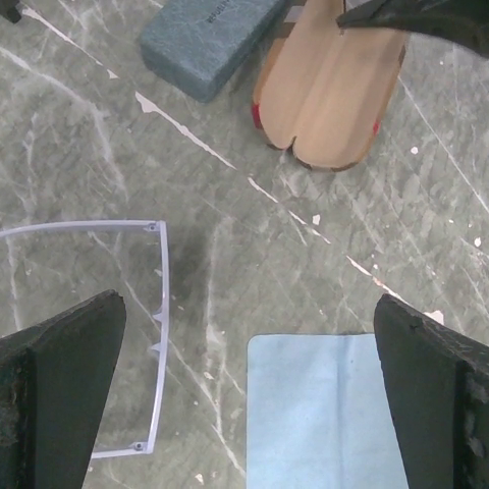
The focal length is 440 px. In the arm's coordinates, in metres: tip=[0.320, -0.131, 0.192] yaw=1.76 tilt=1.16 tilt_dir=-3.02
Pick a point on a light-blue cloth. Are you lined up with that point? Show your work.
Light-blue cloth: at (322, 443)
Spot straight below the gripper: (216, 334)
Offset right in the picture ≈ 0.079 m
Offset up in the picture ≈ -0.076 m
Picture right, in the arm's axes = (cos(yaw), sin(yaw)) = (cos(1.76), sin(1.76)) = (-0.188, 0.982)
Picture up, in the arm's axes = (-sin(yaw), cos(yaw)) = (-0.982, -0.188)
Move = offset right * picture right + offset up * picture up = 0.079 * (-0.188, 0.982) + (-0.076) * (-0.982, -0.188) = (0.060, 0.092) m
Target = tip + move = (0.320, -0.131) + (0.060, 0.092) = (0.380, -0.039) m
Distance to move = sqrt(0.060^2 + 0.092^2) = 0.110 m
Lined up (within 0.02 m)? 0.110 >= 0.02, so no
